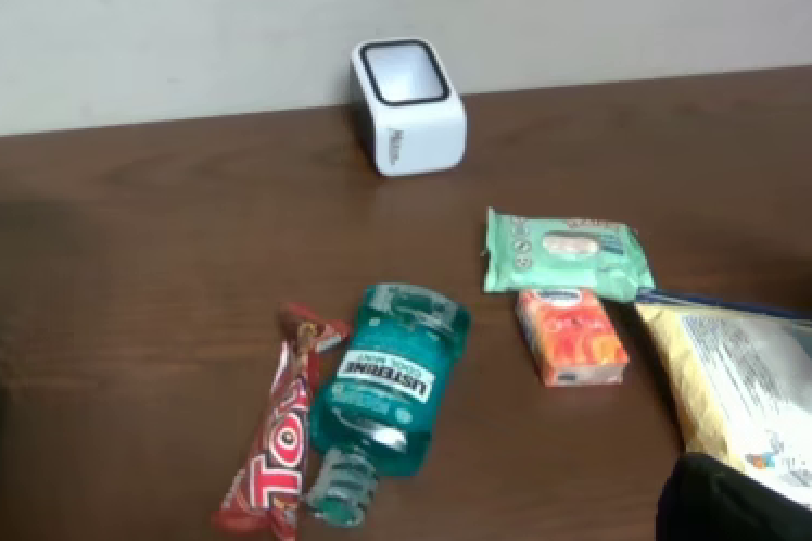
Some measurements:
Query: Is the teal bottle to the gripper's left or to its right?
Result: right
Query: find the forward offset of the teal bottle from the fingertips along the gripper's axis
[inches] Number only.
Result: 9.9
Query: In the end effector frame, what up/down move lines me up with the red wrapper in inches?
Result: 8.7 down
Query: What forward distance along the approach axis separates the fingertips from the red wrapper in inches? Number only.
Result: 8.1
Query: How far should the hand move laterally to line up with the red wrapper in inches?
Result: 1.2 to the left
